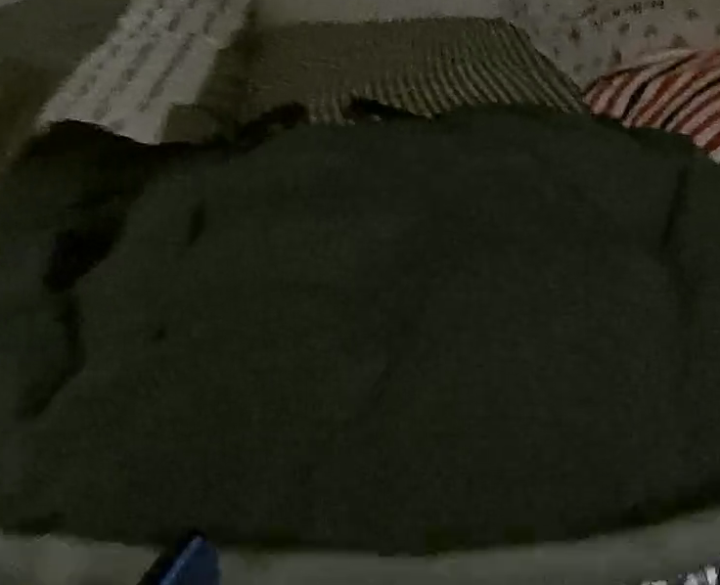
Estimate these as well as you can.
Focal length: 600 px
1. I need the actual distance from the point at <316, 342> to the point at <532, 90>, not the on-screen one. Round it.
27 inches.
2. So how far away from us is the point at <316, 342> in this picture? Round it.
10 inches.
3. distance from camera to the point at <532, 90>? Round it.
32 inches.
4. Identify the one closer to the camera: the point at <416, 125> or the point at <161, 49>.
The point at <416, 125>.
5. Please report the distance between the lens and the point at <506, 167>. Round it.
12 inches.
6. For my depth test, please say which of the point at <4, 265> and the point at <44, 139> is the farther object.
The point at <44, 139>.
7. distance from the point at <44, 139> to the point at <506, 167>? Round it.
13 inches.
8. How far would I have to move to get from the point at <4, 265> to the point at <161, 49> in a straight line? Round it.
25 inches.
